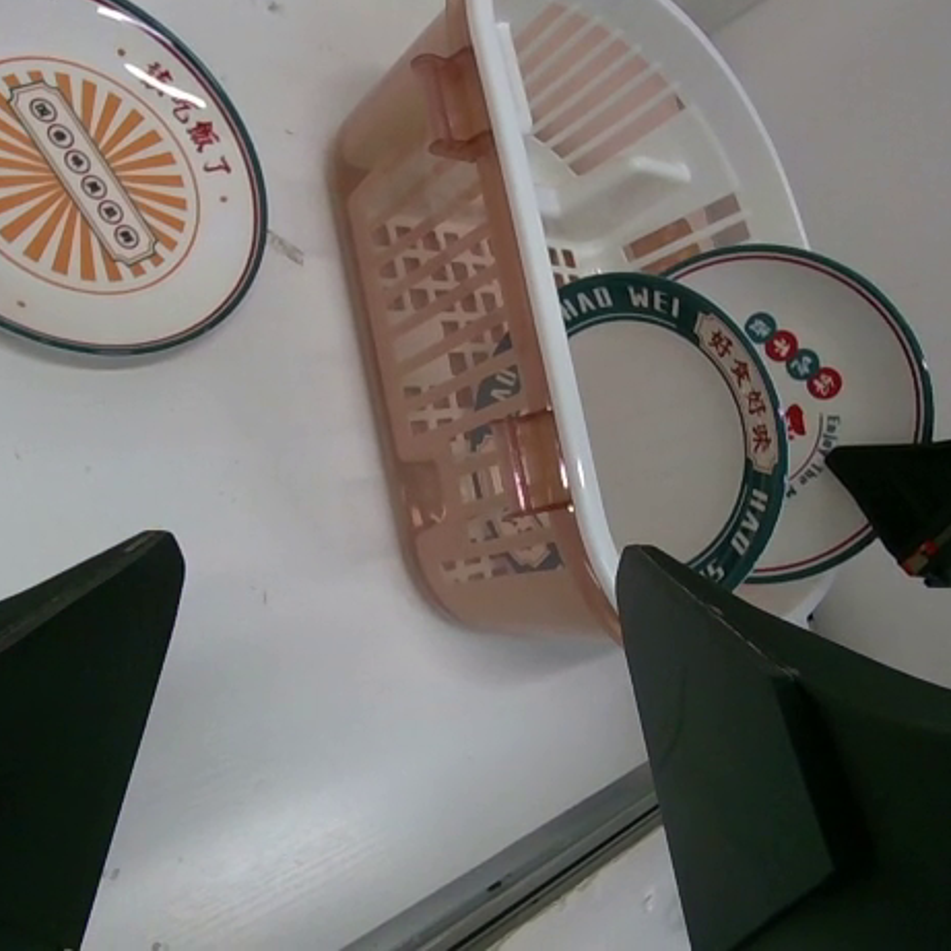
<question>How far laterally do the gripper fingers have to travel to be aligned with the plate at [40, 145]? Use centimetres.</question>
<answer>About 18.4 centimetres to the left, I think.</answer>
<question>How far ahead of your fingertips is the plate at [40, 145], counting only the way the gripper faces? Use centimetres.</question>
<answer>About 28.4 centimetres.</answer>
